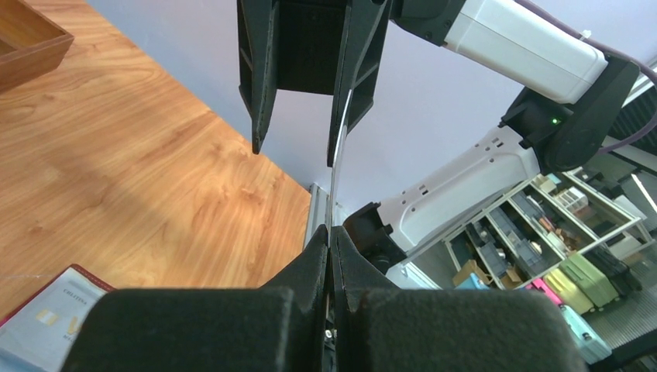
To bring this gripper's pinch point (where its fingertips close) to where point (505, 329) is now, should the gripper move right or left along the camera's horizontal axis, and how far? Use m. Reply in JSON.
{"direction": "right", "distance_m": 0.017}

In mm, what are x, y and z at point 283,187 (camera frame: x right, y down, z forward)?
(-97, -4, 643)

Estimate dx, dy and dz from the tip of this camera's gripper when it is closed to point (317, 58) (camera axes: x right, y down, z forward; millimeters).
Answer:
(-10, -96, 49)

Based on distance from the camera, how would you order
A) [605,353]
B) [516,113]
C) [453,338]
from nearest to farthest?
[453,338] → [516,113] → [605,353]

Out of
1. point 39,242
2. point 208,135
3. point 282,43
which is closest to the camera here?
point 282,43

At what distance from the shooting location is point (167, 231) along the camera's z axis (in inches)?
14.40

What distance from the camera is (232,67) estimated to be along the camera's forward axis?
0.649m

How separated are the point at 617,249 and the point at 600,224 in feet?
1.006

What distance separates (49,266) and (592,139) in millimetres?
521

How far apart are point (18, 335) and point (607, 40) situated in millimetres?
869

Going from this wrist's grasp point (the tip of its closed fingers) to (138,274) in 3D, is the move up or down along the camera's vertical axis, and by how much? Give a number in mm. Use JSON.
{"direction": "down", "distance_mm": 60}

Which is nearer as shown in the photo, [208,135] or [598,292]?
[208,135]

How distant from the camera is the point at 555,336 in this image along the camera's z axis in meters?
0.031

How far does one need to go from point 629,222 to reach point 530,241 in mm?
977

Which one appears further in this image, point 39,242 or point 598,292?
point 598,292

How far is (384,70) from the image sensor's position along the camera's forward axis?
657mm

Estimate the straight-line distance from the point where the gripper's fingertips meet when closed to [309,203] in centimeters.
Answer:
53.4

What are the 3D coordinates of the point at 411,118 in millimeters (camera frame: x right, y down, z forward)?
(163, -148, 704)

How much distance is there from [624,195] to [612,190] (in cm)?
13.2

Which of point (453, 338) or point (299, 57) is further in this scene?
point (299, 57)

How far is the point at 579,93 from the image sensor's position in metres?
0.337

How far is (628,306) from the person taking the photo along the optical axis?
3.306 m

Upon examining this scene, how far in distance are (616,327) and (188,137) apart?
4332mm

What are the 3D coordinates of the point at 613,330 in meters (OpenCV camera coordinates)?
(2.759, 1.396, 3.272)

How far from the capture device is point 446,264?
4.466 metres

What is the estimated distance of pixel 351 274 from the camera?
9.0 cm

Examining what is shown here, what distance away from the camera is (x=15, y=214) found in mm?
264
